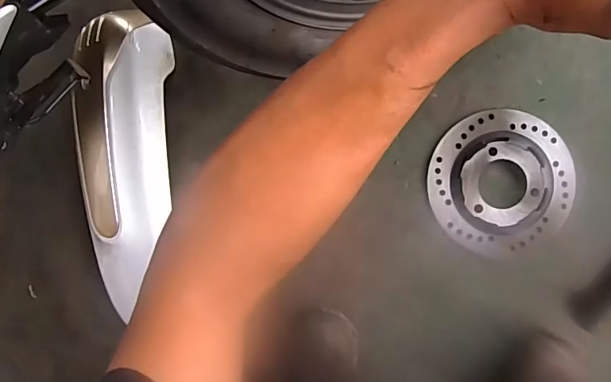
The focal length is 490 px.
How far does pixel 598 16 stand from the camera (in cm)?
18.5

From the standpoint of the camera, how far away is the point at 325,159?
24.2cm

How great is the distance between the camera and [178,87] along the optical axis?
68.4 cm

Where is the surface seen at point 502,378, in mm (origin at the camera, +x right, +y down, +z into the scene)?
(232, 241, 542)

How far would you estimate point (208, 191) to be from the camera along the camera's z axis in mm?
253

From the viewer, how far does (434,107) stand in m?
0.560

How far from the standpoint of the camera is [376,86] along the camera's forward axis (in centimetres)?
22.5

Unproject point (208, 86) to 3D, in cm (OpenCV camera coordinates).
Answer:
(-14.2, -14.4, 67.5)

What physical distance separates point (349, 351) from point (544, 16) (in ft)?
1.565

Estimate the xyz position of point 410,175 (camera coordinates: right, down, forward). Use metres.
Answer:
(0.125, -0.018, 0.574)

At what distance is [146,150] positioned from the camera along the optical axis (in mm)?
653

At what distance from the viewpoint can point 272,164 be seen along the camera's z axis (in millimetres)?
245

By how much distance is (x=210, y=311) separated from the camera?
0.251m
